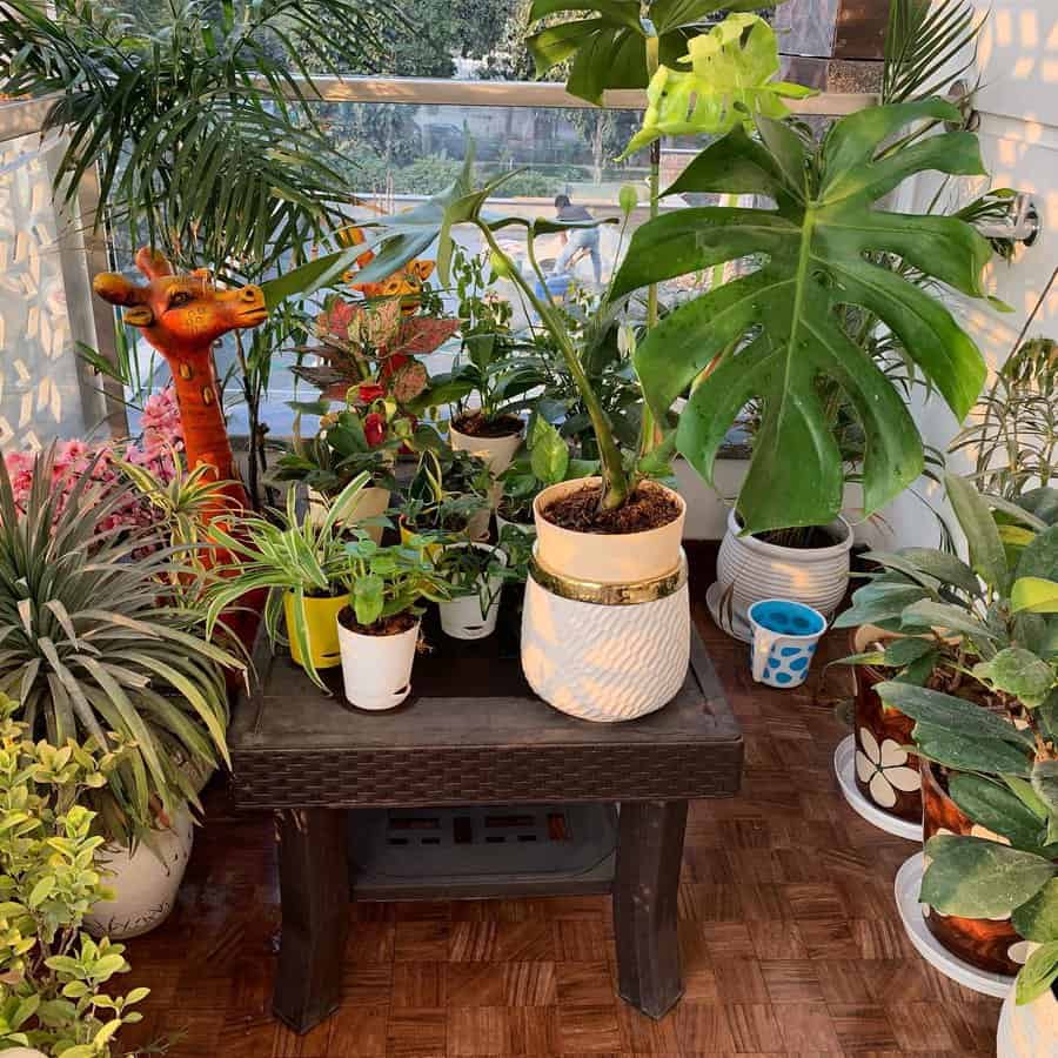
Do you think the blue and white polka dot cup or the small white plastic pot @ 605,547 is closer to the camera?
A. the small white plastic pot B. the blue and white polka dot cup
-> A
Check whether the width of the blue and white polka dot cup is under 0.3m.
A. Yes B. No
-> A
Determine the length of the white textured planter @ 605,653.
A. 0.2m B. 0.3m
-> A
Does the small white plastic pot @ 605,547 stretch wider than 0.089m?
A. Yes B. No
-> A
